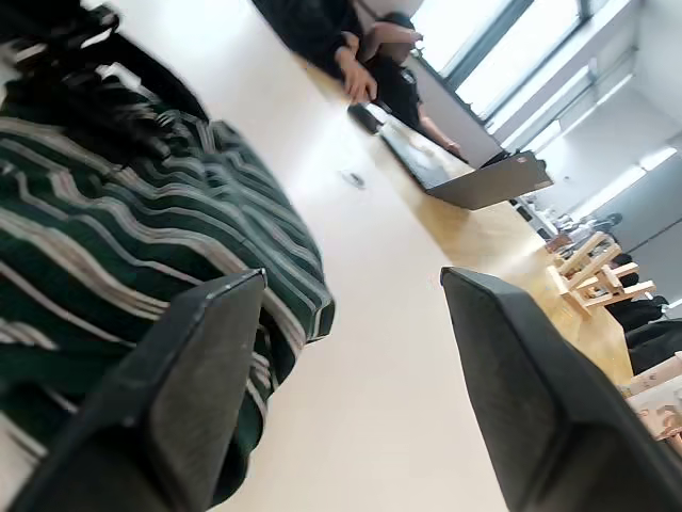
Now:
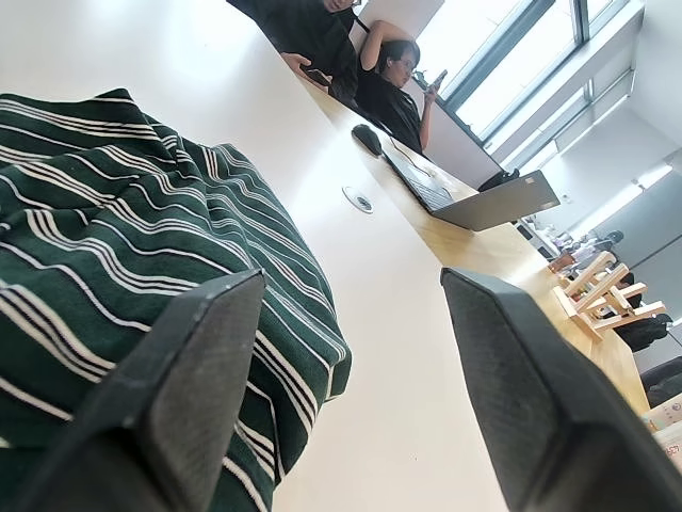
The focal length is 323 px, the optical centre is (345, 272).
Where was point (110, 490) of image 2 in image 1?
on the gripper
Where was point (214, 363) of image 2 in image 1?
on the gripper
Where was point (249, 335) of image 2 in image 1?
on the gripper
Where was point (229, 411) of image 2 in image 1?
on the gripper
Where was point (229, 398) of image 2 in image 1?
on the gripper
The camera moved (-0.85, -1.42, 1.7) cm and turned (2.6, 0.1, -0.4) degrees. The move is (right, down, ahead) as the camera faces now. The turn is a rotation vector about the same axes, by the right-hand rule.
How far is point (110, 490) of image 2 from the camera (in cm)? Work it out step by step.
In image 1: it moves with the camera, so can't triangulate
Depth ≈ 4.9 cm
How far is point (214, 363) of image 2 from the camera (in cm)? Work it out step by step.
In image 1: it moves with the camera, so can't triangulate
Depth ≈ 7.1 cm
